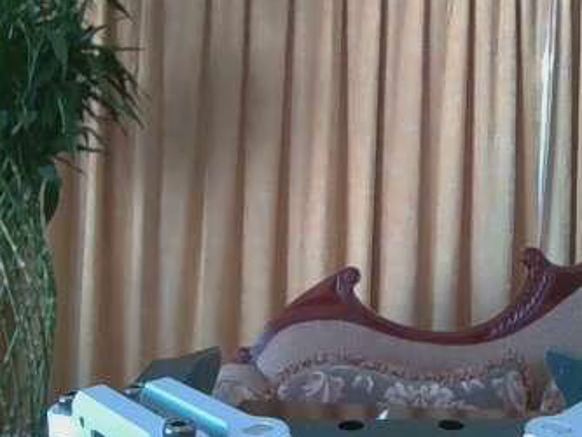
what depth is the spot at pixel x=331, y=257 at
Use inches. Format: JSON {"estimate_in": 104.8}
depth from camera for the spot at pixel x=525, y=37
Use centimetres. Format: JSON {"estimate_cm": 256.1}
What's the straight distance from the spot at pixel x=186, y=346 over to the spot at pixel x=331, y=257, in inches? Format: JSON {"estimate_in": 25.4}
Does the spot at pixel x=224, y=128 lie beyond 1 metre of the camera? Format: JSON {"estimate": true}
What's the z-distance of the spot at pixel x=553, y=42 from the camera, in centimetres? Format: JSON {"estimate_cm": 253.8}
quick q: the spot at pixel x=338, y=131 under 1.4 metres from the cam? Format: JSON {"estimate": false}
